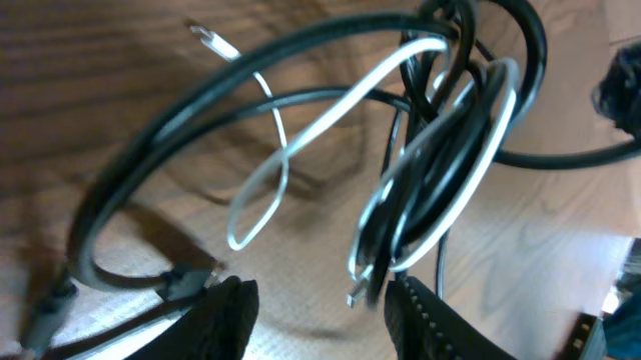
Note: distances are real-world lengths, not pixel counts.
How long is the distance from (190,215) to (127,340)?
5.9cm

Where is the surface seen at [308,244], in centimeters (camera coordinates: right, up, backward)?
(-0.8, -3.9, -19.7)

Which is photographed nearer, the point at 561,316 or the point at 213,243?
the point at 213,243

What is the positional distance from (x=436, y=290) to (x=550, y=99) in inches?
12.69

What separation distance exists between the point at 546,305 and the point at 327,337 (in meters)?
0.346

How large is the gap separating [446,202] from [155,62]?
0.458ft

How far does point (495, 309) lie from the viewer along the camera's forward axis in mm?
328

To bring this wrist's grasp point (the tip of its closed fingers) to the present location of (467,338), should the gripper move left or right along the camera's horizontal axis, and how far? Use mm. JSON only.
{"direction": "right", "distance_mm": 28}

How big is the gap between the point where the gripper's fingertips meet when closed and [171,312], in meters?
0.093

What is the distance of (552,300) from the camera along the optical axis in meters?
0.413

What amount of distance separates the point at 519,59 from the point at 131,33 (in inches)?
15.40

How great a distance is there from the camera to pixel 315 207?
0.200 m

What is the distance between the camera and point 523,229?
36.7 centimetres

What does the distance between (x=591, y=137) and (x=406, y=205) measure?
0.597m

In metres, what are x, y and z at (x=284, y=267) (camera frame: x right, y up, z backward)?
(-0.022, -0.050, -0.187)

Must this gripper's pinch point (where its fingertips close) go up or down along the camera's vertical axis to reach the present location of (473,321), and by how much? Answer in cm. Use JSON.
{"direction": "down", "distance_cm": 9.9}

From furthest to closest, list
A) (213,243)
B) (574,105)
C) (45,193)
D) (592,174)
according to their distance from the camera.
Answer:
(592,174)
(574,105)
(213,243)
(45,193)

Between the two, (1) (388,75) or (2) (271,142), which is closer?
(2) (271,142)

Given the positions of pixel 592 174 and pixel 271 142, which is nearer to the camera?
pixel 271 142

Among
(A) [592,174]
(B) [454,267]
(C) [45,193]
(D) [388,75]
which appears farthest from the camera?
(A) [592,174]

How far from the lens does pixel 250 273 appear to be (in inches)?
6.86

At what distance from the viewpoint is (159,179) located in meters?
0.149

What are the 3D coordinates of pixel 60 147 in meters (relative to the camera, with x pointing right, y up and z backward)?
(-0.104, 0.013, -0.128)

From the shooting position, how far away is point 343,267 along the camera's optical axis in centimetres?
21.2

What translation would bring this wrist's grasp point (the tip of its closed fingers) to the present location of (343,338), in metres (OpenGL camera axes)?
(0.014, -0.069, -0.116)

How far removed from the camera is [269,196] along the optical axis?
0.182m

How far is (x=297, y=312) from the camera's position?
7.53 inches
